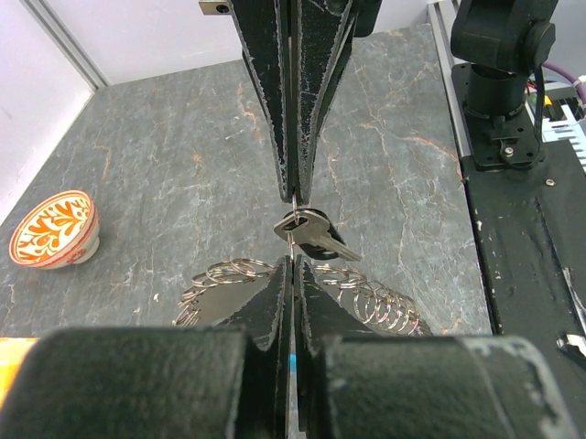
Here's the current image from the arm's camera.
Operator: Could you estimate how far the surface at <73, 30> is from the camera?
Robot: 73.6cm.
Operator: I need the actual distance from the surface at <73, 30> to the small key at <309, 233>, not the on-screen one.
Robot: 83.7cm.
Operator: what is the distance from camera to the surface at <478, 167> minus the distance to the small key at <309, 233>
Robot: 22.9cm.
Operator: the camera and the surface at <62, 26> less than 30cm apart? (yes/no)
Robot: No.
